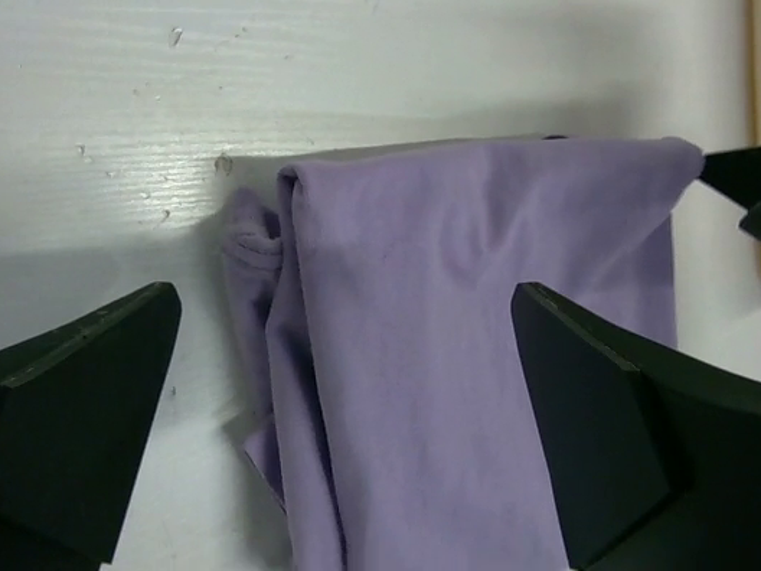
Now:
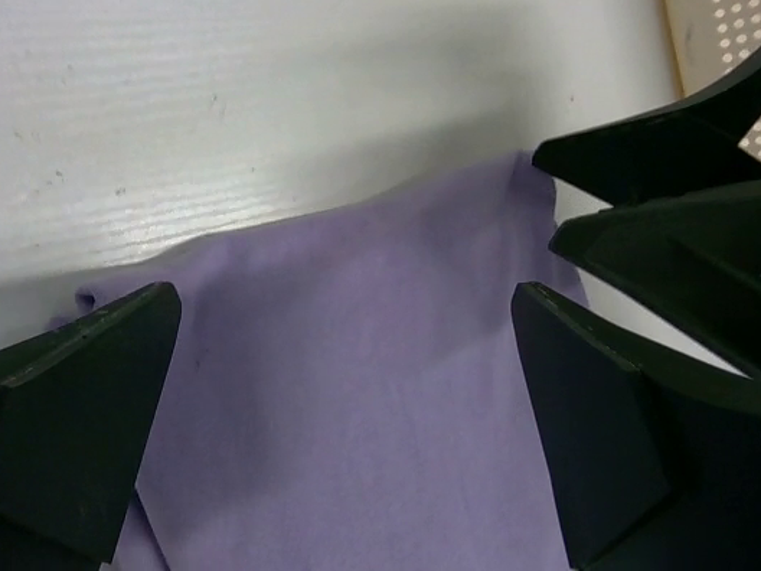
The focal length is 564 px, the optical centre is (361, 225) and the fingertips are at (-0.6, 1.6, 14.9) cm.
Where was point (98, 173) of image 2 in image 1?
[276, 37]
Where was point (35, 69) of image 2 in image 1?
out of view
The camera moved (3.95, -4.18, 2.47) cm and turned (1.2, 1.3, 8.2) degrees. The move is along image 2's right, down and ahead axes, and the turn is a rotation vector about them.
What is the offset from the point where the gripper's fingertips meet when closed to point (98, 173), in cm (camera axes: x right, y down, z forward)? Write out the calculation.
Match in image 1: (276, 37)
Lens distortion: small
With the camera's turn undone = (276, 37) rotated by (-1.2, -1.3, -8.2) degrees = (238, 64)
Shift in x = 238 − 98 = 140 px
Pixels from centre = 238 − 361 = -123 px
Depth = (focal length × move right − pixels from centre × move ahead) ÷ shift = (564 × 3.95 − (-123) × 2.47) ÷ 140 = (2227.8 − (-303.81)) ÷ 140 = 2531.61 ÷ 140 = 18.1 cm
Right of the camera = (x − centre x) × depth ÷ focal length = (98 − 361) × 18.1 ÷ 564 = -8.4 cm
Down from the camera = (y − centre y) × depth ÷ focal length = (173 − 225) × 18.1 ÷ 564 = -1.7 cm
Offset = (right, down, depth) − fingertips = (-8.4, -1.7, 18.1) − (-0.6, 1.6, 14.9) = (-7.8, -3.3, 3.2) cm
Would closing now pinch that exact spot? no
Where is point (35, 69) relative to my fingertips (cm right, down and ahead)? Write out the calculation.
Match in image 1: out of view, so can't triangulate
Depth by eye ≈ 17.0 cm
Right of the camera = (x − centre x) × depth ÷ focal length = (35 − 361) × 17.0 ÷ 564 = -9.8 cm
Down from the camera = (y − centre y) × depth ÷ focal length = (69 − 225) × 17.0 ÷ 564 = -4.7 cm
Offset = (right, down, depth) − fingertips = (-9.8, -4.7, 17.0) − (-0.6, 1.6, 14.9) = (-9.2, -6.3, 2.1) cm
Would closing now pinch that exact spot? no
